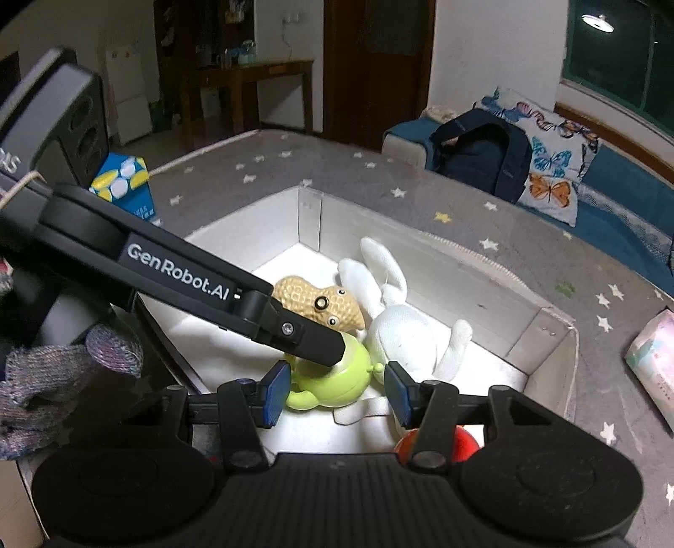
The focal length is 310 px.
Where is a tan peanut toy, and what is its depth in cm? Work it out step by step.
Pixel: (331, 307)
Opposite edges: (276, 282), (363, 319)
Size in pixels = sqrt((363 - 276)^2 + (319 - 282)^2) = 95 px
True size ≈ 7.0 cm
Depth = focal length * true size / size in pixels = 310 * 7.0 / 95 = 22.8 cm
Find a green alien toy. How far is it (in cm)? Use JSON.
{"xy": [338, 385], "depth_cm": 17.9}
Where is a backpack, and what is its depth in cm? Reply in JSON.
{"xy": [490, 157], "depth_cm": 97.1}
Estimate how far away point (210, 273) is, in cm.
10.9
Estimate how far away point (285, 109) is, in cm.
225.6
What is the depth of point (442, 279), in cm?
24.3
